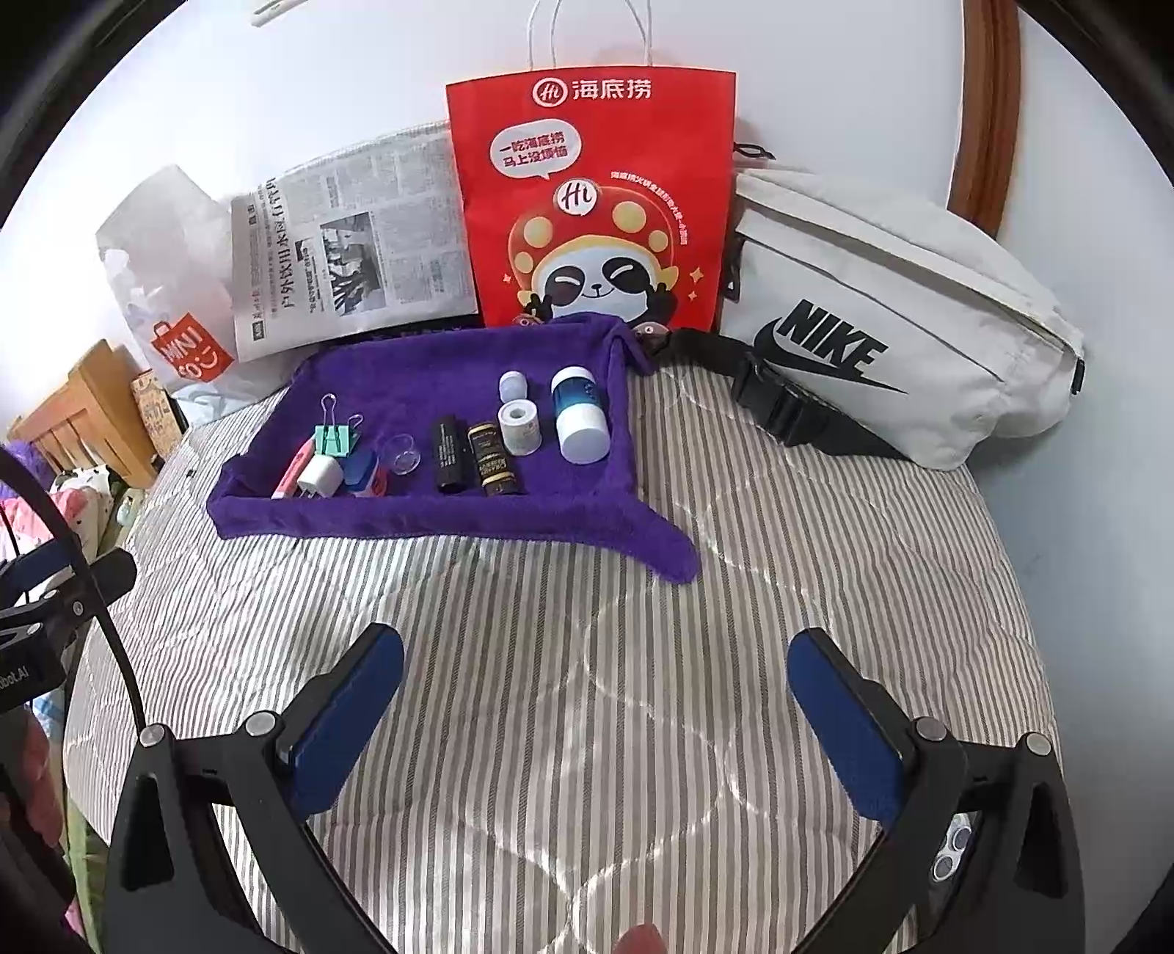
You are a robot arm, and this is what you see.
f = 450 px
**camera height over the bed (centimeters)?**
approx. 24.4 cm

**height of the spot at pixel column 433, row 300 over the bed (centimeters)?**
approx. 6.9 cm

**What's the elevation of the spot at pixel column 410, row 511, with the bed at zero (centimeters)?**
approx. 3.5 cm

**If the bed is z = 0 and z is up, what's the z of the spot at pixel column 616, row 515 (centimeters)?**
approx. 3.2 cm

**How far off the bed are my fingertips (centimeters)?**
approx. 12.1 cm

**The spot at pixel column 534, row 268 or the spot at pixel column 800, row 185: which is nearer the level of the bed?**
the spot at pixel column 534, row 268

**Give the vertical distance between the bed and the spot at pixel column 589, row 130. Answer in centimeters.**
approx. 21.8 cm

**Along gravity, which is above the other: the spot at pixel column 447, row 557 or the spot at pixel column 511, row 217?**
the spot at pixel column 511, row 217

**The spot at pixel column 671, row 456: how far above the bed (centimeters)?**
approx. 0.0 cm

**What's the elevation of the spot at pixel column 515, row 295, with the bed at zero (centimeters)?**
approx. 6.6 cm

